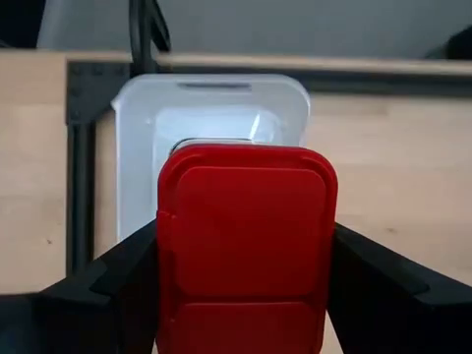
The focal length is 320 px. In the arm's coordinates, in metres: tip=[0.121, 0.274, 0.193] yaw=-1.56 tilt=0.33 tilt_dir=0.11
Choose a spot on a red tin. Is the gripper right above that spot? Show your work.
Red tin: pixel (246, 245)
Where the gripper would land: (236, 235)
Gap right in the image ≈ 0.002 m
Gap up in the image ≈ 0.002 m
Image right, in the arm's axes = (cos(yaw), sin(yaw)) = (cos(-1.56), sin(-1.56)) = (0.011, -1.000)
Image up, in the arm's axes = (-sin(yaw), cos(yaw)) = (1.000, 0.011)
Move = gap right × image right + gap up × image up = 0.002 × (0.011, -1.000) + 0.002 × (1.000, 0.011) = (0.002, -0.002) m
New position = tip + move = (0.121, 0.274) + (0.002, -0.002) = (0.123, 0.272) m
Distance to move = √(0.002² + (-0.002)²) = 0.003 m
Lined up (within 0.02 m)? 0.003 < 0.02, so yes
